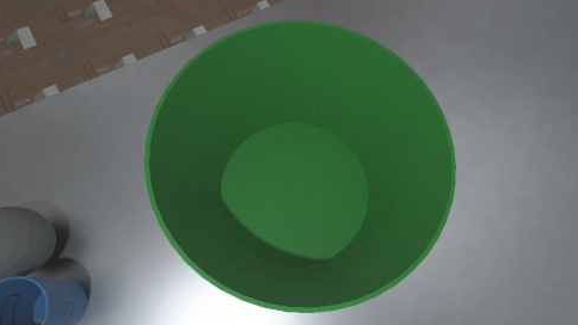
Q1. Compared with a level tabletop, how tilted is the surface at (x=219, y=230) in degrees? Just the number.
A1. 76

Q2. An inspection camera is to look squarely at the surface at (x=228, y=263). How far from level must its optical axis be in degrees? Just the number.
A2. 13

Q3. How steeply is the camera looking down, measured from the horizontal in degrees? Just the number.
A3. 70

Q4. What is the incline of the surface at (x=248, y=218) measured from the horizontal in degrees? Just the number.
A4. 0

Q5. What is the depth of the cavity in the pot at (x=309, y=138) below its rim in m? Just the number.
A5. 0.12

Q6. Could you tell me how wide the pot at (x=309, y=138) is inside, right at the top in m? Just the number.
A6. 0.22

